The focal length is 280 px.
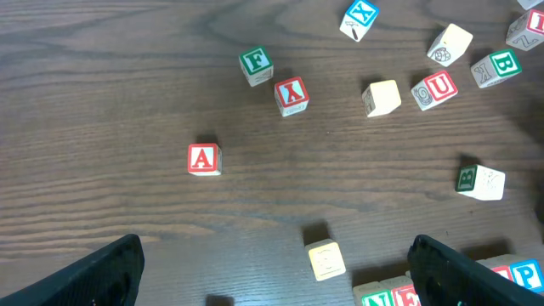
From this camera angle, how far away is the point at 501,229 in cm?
30.8

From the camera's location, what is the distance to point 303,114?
0.331 m

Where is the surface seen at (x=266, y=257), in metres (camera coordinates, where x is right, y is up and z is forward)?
(-0.008, -0.112, 0.299)

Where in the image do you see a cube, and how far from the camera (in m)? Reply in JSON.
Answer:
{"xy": [202, 159], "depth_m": 0.287}

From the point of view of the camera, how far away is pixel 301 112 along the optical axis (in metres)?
0.332

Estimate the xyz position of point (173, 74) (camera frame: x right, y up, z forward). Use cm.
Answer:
(-12.4, 9.8, 33.9)

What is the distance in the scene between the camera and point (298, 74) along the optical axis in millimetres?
342

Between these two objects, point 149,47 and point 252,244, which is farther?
point 149,47

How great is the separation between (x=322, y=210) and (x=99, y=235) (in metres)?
0.249

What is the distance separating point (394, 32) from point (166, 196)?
0.348 m

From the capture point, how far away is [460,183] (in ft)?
1.023

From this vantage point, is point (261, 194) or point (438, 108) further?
point (438, 108)

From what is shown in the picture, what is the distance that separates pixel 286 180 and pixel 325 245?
8.2 centimetres

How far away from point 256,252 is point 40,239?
237mm

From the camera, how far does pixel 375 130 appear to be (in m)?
0.329

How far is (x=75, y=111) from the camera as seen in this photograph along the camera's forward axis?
32.9cm

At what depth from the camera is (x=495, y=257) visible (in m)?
0.297

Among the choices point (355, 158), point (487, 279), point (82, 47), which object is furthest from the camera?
point (82, 47)
